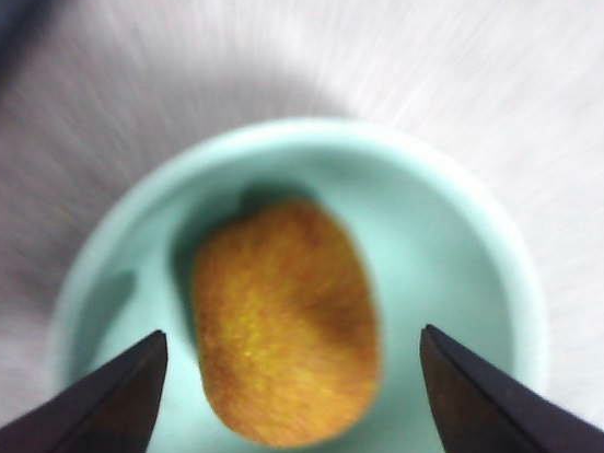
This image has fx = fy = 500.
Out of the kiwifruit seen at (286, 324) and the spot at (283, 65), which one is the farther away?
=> spot at (283, 65)
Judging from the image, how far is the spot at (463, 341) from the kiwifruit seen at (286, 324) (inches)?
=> 2.5
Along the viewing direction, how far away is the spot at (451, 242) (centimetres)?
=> 14.3
